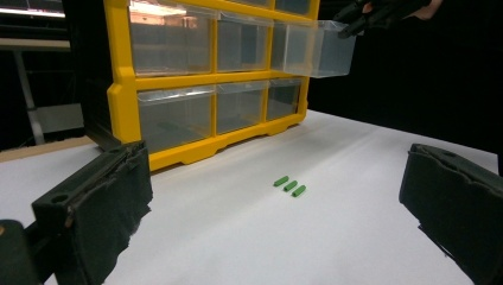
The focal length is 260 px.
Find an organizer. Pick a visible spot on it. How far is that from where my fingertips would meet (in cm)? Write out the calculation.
Where the fingertips would meet: at (273, 159), depth ≈ 11.4 cm
Organizer: at (184, 89), depth ≈ 33.1 cm
Forward = object depth − fingertip depth = 33.1 − 11.4 = 21.7 cm
Right of the fingertips ≈ -9.6 cm
Down from the fingertips ≈ -7.6 cm
Total distance = √(forward² + right² + down²) = √(21.7² + (-9.6)² + (-7.6)²) = 24.9 cm
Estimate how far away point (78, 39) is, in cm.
32.0
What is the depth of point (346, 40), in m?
0.41
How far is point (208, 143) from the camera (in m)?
0.38
